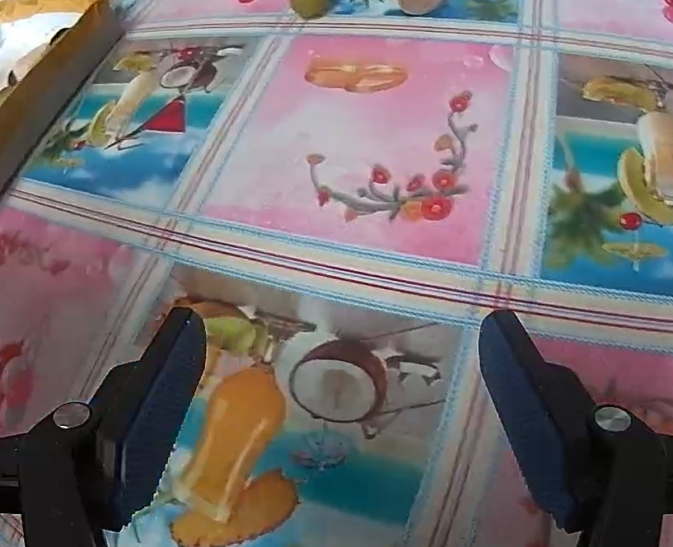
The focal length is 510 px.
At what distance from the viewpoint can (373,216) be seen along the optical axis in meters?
0.200

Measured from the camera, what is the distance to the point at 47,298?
0.709ft

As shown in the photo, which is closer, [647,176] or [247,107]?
[647,176]

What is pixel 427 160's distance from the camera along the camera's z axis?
0.680 ft

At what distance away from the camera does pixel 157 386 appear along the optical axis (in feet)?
0.295

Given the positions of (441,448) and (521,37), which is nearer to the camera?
(441,448)

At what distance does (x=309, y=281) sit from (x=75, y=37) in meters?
0.239

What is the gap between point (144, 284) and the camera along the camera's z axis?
209 millimetres

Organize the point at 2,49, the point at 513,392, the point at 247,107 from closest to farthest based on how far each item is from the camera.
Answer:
the point at 513,392, the point at 247,107, the point at 2,49

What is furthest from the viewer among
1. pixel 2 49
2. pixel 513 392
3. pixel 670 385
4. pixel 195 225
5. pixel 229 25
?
pixel 2 49

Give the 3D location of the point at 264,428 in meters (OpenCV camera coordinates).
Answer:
(-0.024, 0.054, 0.168)

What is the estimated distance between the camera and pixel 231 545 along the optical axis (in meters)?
0.149

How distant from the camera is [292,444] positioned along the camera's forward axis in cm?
16.3

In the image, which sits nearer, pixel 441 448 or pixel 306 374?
pixel 441 448

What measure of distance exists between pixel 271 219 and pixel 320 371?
0.231 feet

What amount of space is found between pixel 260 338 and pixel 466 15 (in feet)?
0.668

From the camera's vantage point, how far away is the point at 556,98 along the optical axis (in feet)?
0.678

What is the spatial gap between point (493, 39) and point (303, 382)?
19.3 cm

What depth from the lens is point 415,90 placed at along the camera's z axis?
228 mm

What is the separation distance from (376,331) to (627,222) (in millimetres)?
105

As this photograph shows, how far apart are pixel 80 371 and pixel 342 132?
0.158 m

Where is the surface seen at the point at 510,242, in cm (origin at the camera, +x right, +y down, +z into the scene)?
(6.5, -1.0, 18.1)

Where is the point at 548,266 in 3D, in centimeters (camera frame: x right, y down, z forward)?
(7.6, -0.1, 17.2)
